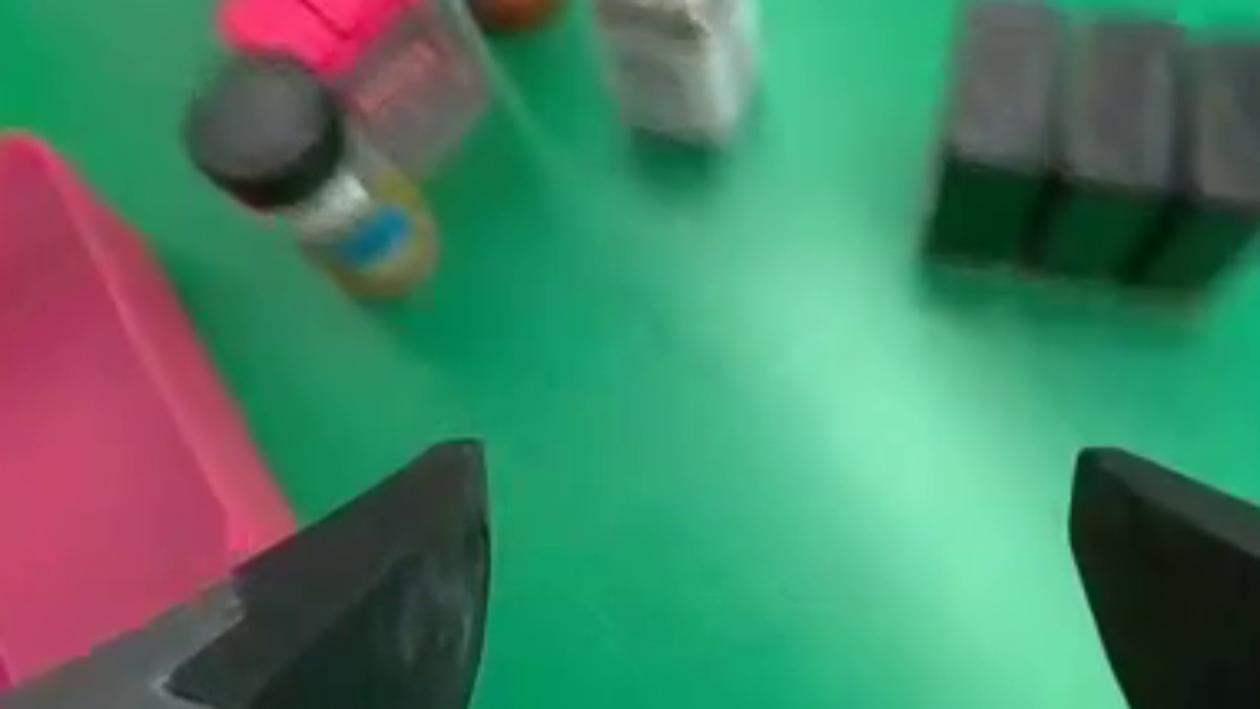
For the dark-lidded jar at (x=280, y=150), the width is 35 mm.
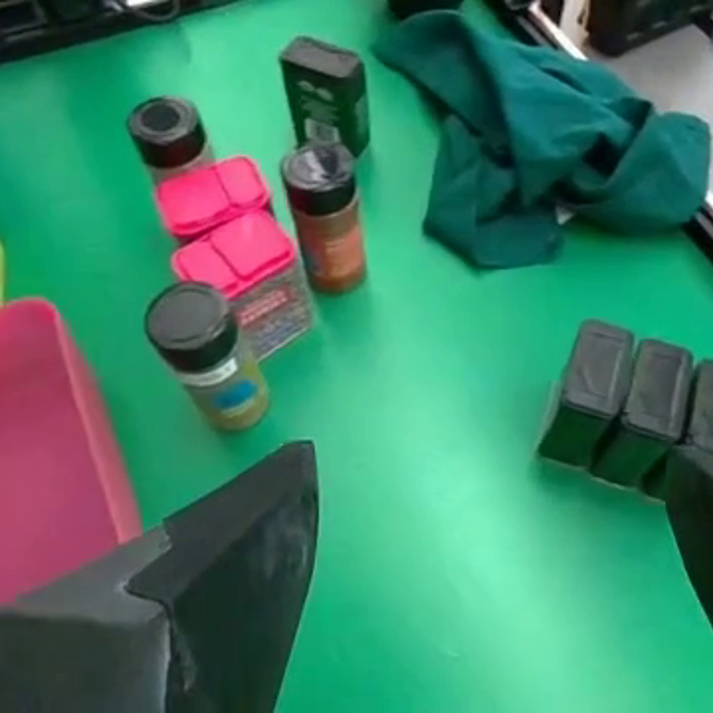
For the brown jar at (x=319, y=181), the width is 40 mm.
